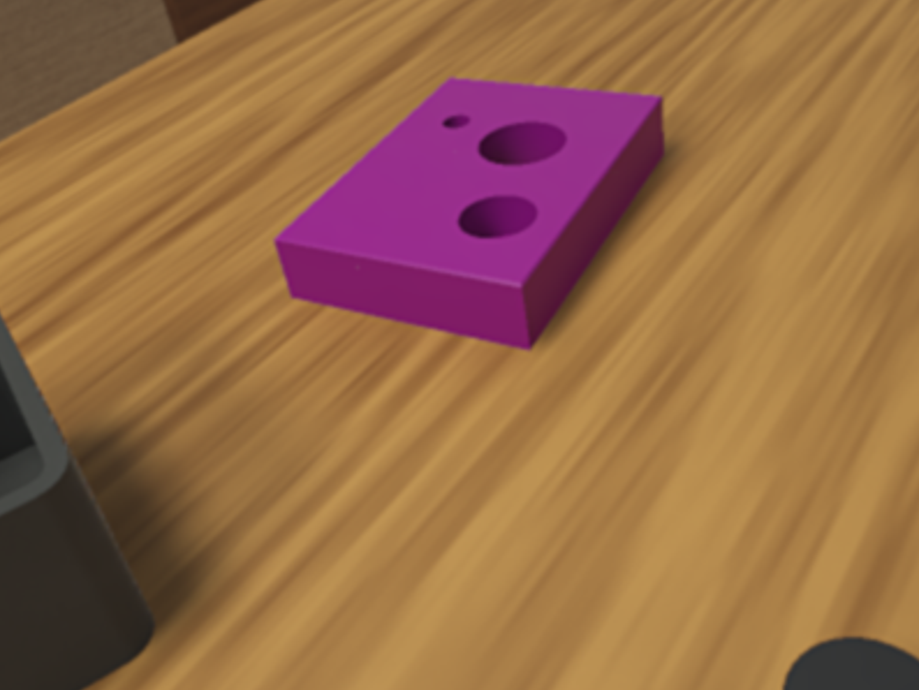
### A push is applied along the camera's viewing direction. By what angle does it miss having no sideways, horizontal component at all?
51°

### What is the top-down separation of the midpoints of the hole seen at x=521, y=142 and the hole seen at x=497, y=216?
3.5 cm

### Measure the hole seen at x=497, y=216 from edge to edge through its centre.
1.9 cm

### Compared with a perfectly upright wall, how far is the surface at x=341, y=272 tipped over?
0°

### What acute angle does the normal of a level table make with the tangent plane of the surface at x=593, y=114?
90°

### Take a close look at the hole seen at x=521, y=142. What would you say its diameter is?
2.3 cm

